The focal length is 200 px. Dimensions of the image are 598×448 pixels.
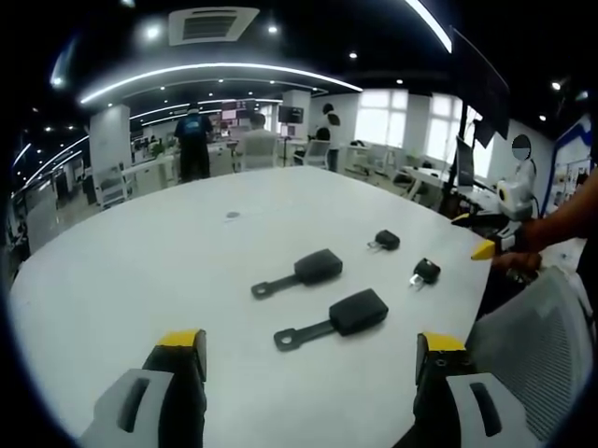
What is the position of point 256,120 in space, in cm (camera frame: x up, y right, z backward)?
(176.7, -76.0, -250.4)

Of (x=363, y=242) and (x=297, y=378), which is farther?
(x=363, y=242)

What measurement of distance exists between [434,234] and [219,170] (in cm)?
343.6

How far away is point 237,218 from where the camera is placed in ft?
1.76

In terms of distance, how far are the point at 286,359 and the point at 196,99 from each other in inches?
286.18

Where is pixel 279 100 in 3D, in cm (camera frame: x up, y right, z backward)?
(499.3, -98.9, -578.9)

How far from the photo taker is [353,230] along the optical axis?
0.51 meters

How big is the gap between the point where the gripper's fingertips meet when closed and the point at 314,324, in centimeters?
15.8

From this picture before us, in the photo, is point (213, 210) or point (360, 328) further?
point (213, 210)

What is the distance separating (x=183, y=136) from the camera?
7.252 ft

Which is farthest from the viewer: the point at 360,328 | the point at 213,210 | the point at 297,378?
the point at 213,210

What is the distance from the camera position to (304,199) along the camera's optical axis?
2.279 feet

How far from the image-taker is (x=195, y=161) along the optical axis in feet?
7.97

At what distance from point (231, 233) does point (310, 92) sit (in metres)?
7.23

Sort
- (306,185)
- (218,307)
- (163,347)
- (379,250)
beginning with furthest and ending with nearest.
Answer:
(306,185) → (379,250) → (218,307) → (163,347)

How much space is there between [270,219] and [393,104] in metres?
5.65

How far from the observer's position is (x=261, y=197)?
0.70 m

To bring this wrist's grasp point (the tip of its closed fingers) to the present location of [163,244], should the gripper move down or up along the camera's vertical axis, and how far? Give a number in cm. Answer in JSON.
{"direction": "up", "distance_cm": 4.6}

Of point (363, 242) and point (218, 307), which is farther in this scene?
point (363, 242)

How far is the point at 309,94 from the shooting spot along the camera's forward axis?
5569mm

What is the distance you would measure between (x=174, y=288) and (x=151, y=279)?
0.07 metres

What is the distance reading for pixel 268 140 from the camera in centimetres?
255.4

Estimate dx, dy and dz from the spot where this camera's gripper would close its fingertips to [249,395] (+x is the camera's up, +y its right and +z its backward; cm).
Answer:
(-11.6, -6.8, -4.7)

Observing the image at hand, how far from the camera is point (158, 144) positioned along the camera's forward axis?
265.7 centimetres

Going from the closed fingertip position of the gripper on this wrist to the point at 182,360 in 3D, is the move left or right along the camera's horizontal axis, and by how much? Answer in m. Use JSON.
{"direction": "left", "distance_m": 0.060}

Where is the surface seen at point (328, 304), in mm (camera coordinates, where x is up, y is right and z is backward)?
(-102, 33, -294)

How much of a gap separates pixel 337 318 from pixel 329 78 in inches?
241.64
